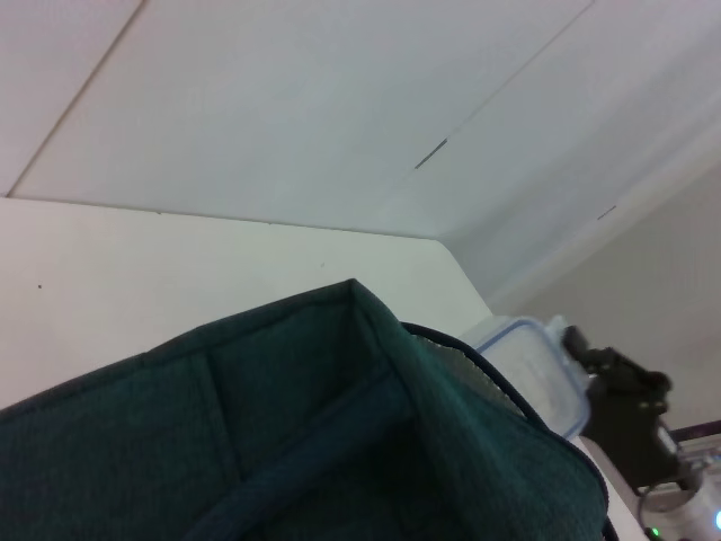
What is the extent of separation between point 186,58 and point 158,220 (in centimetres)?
15.2

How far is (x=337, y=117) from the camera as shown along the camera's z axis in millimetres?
529

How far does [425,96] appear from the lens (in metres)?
0.565

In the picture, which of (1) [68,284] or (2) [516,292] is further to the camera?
(2) [516,292]

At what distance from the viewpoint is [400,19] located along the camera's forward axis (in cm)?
46.1

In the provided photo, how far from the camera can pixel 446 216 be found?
85.0cm

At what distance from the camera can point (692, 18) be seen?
69.6 centimetres

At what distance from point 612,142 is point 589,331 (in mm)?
648

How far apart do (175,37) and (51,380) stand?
7.69 inches

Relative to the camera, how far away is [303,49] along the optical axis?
438mm

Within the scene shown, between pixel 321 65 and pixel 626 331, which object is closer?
pixel 321 65

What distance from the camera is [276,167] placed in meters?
0.548

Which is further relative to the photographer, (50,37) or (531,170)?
(531,170)

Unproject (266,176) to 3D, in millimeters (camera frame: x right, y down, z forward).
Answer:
(-70, -78, 553)

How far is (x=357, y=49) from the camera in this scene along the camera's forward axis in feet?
1.530

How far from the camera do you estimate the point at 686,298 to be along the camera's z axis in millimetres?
1377

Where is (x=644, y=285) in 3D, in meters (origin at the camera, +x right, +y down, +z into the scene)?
(0.593, 0.025, 1.410)

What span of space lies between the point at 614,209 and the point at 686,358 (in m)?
0.384

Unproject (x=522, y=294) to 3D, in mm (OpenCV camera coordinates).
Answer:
(357, 45, 1459)

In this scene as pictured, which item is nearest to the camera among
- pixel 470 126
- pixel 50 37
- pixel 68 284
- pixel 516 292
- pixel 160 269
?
pixel 50 37

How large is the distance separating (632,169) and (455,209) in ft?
1.265

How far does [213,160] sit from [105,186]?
0.254 feet

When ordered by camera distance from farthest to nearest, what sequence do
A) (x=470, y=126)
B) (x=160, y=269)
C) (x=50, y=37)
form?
(x=470, y=126)
(x=160, y=269)
(x=50, y=37)
